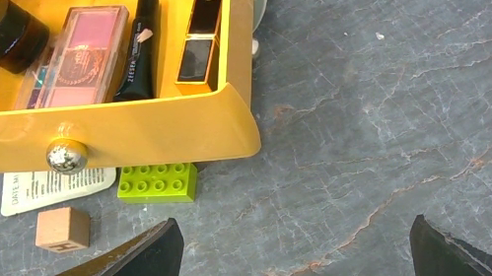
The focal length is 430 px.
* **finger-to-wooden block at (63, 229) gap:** 280 mm.
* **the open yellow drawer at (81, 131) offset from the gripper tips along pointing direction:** 95 mm.
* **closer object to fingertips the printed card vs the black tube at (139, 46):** The black tube.
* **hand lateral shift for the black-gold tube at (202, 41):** Left: 65 mm.
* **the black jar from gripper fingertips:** 280 mm.
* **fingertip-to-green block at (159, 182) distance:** 248 mm.
